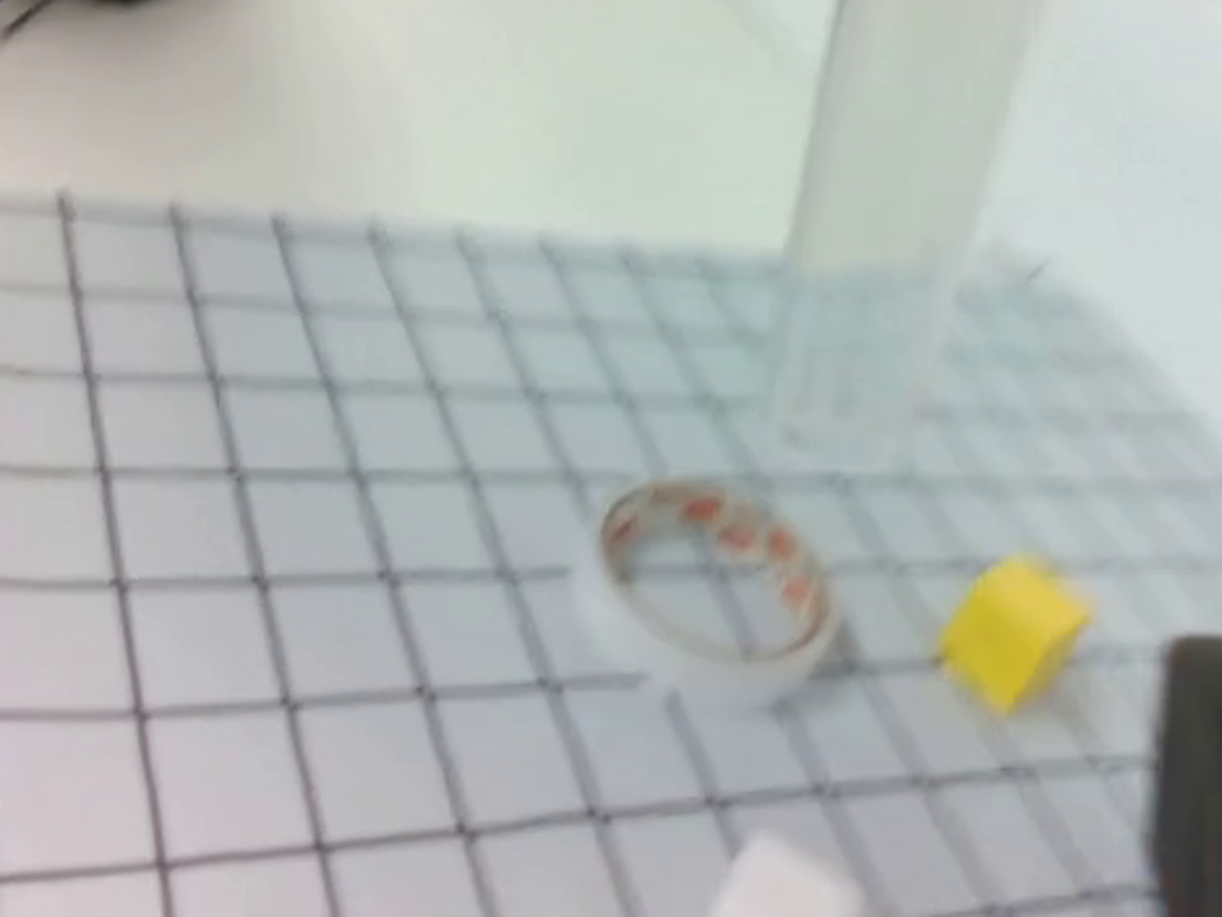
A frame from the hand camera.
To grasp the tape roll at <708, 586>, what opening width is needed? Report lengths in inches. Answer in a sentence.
I'd put it at 3.4 inches.
